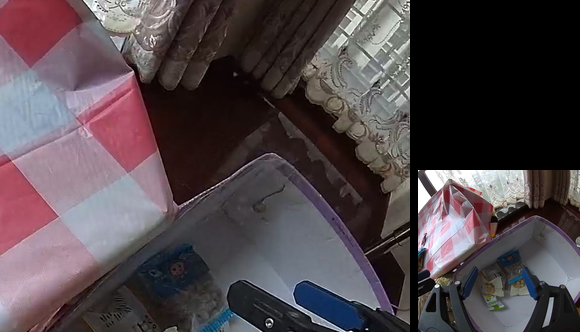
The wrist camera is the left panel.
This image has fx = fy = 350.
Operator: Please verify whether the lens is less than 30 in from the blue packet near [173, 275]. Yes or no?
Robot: yes
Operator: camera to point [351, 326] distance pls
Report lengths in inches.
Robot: 7.9 in
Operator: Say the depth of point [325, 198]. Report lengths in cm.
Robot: 162.8 cm
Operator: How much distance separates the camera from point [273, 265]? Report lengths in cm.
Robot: 42.7 cm
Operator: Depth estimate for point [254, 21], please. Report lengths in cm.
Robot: 146.5 cm
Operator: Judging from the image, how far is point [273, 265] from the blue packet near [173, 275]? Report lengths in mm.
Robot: 160 mm
